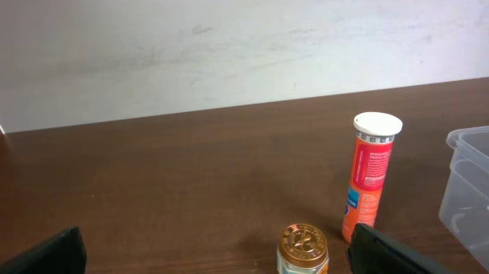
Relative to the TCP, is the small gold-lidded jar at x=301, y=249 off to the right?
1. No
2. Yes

2. Yes

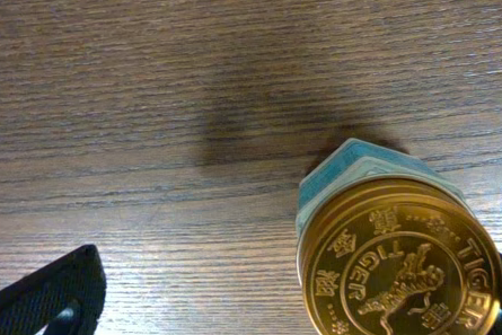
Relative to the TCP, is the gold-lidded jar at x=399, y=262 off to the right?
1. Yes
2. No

1. Yes

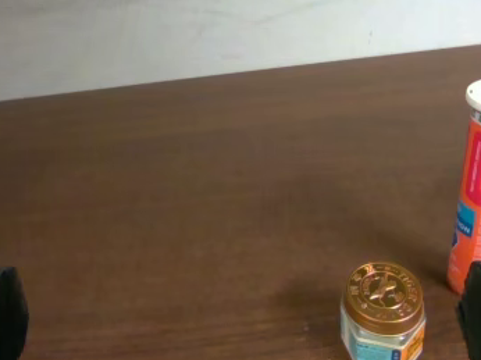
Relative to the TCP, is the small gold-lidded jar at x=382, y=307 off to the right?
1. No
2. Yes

2. Yes

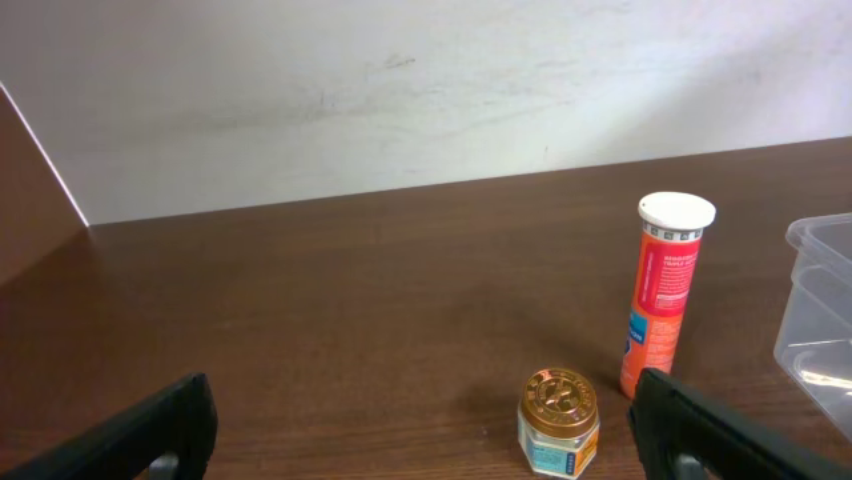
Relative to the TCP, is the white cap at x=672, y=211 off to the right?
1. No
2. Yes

2. Yes

